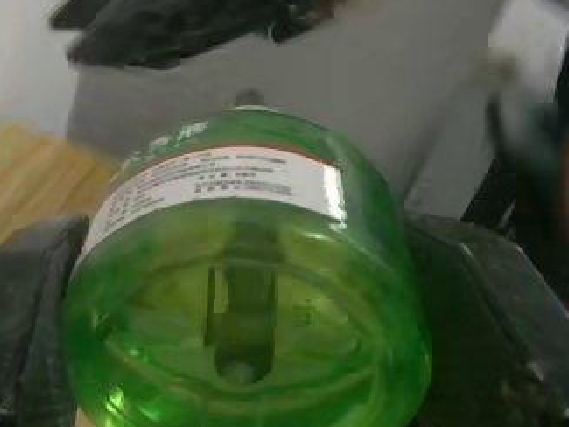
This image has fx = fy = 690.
Operator: What is the depth value of the point at (105, 361), in centimeters? Tell me briefly.
Robot: Around 8.3 centimetres.
Operator: What is the depth value of the point at (296, 230), in centimeters? Tell me briefly.
Robot: Around 7.5 centimetres.
Operator: What is the depth value of the point at (133, 170), in centimeters? Tell me briefly.
Robot: Around 9.1 centimetres.
Operator: What is the depth value of the point at (83, 153), in centimeters? Tell me briefly.
Robot: Around 51.2 centimetres.
Operator: What is the depth value of the point at (280, 135), in centimeters? Tell me briefly.
Robot: Around 9.2 centimetres.
Operator: What is the depth value of the point at (470, 258), in centimeters? Tell me briefly.
Robot: Around 8.0 centimetres.
Operator: How far is it from the point at (83, 153) over to the point at (280, 135), in centimeters? Tell me briefly.
Robot: Looks like 44.9 centimetres.
